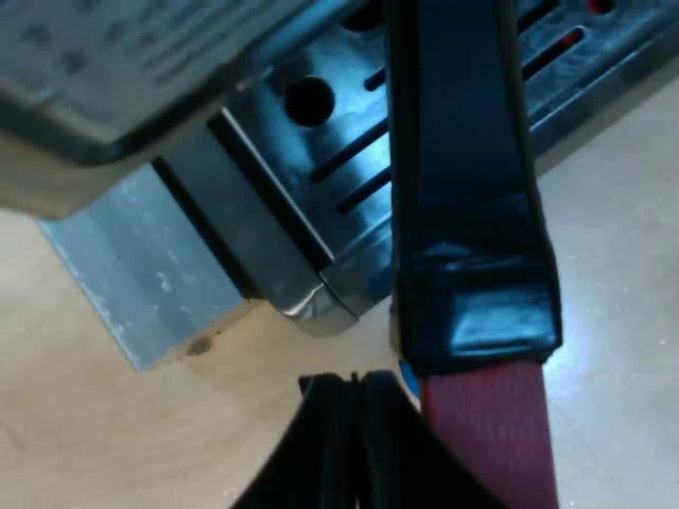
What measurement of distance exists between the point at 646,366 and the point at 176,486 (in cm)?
22.1

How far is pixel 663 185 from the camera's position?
0.294 m

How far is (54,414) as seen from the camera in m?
0.305

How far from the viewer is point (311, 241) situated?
0.799 ft

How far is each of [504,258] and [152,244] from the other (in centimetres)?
18.1

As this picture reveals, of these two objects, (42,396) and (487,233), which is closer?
(487,233)

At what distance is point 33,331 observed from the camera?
0.307 m

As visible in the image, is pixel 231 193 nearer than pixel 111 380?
Yes

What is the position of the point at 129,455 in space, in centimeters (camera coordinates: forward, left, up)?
(30.2, 10.2, -8.6)

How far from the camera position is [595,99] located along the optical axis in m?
0.243

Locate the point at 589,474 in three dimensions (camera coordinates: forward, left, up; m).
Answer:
(0.291, -0.108, -0.092)

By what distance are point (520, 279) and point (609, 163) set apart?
8.70 inches

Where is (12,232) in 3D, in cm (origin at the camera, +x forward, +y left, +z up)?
(30.9, 16.0, 1.8)

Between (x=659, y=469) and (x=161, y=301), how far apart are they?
0.748ft

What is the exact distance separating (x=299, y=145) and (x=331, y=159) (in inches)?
0.52

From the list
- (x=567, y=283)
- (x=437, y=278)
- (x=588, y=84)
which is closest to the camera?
(x=437, y=278)

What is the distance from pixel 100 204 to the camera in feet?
0.831

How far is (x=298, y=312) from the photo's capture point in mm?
246

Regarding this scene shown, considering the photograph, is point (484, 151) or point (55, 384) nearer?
point (484, 151)

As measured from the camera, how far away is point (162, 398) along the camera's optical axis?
30.3 centimetres

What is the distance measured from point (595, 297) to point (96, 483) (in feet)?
0.808

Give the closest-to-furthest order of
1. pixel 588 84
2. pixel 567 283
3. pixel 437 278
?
pixel 437 278
pixel 588 84
pixel 567 283

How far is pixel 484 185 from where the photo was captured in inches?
4.09
